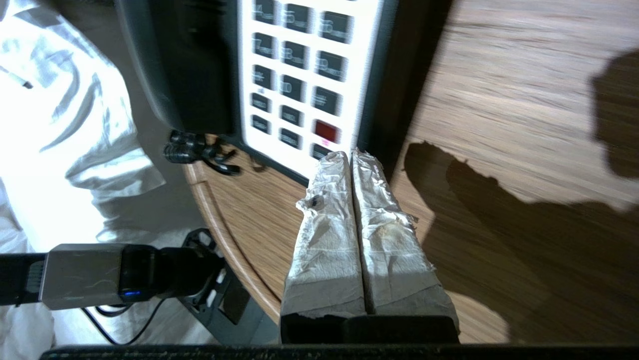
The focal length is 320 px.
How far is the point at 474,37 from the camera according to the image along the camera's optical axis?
0.123 metres

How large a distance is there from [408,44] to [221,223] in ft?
0.719

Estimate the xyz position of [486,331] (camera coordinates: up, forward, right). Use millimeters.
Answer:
(-71, 150, 79)

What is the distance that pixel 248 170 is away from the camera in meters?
0.242

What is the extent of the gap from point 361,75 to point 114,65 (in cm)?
47.8

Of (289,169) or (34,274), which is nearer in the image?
(289,169)

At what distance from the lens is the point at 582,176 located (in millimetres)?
113

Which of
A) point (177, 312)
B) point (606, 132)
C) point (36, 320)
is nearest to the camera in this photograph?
point (606, 132)

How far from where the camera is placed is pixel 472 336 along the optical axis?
0.512 ft

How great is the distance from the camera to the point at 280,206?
22.9 centimetres

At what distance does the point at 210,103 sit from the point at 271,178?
2.69 inches

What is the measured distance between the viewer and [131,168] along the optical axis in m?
0.541

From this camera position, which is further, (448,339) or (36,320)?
(36,320)

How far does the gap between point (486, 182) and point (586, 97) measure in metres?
0.045

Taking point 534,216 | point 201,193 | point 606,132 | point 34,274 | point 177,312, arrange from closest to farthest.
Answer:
1. point 606,132
2. point 534,216
3. point 201,193
4. point 34,274
5. point 177,312

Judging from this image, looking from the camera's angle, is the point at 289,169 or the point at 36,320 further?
the point at 36,320

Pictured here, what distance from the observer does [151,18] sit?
0.146m

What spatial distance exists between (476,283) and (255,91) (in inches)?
5.70

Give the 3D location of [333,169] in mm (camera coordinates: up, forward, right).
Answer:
(4, 110, 5)

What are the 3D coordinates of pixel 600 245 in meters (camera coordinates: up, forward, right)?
(-0.023, 0.115, 0.102)

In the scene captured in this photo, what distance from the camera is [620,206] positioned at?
0.108 metres

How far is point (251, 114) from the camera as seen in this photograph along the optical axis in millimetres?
181

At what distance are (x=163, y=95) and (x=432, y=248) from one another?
158 mm
